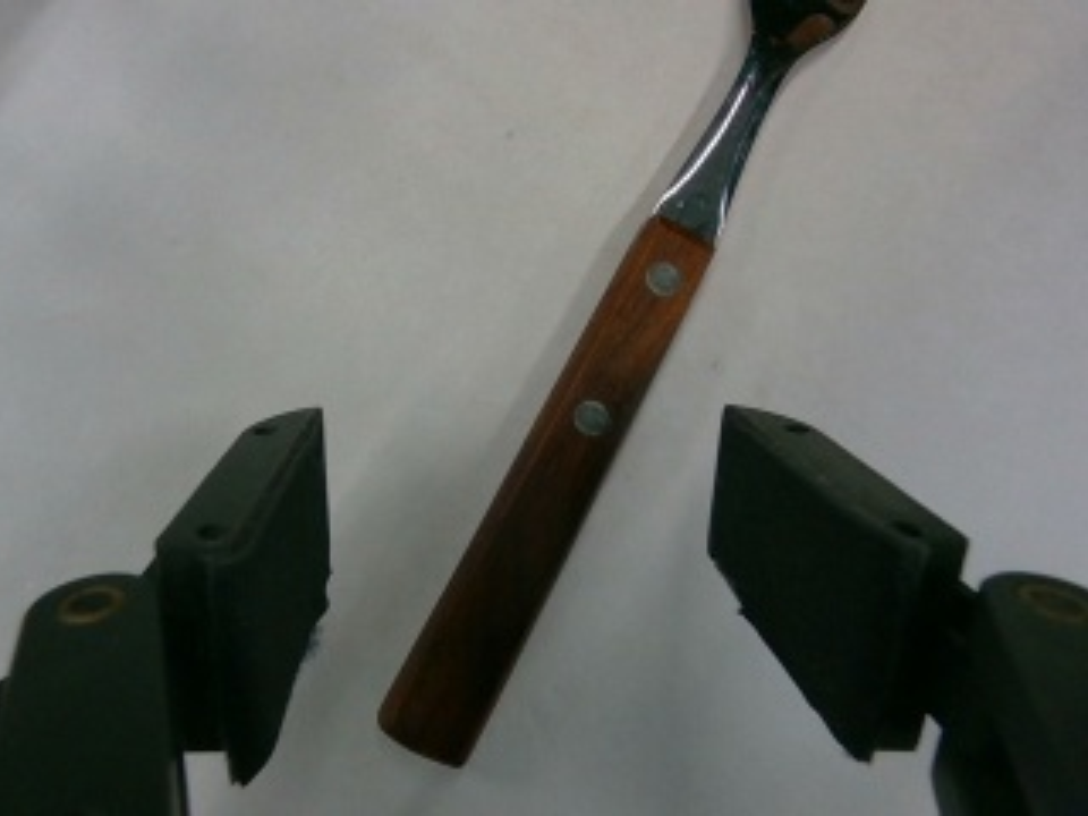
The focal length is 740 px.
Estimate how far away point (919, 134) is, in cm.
13.8
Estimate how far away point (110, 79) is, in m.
0.13
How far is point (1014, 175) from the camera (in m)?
0.14
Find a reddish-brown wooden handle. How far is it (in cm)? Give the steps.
Pixel: (453, 671)
Endpoints: (415, 750), (675, 230)
Span in the image = sqrt((675 - 415)^2 + (750 - 230)^2) = 581 px
True span ≈ 9.7 cm
Depth = focal length * true span / span in the image = 740 * 9.7 / 581 = 12.4 cm
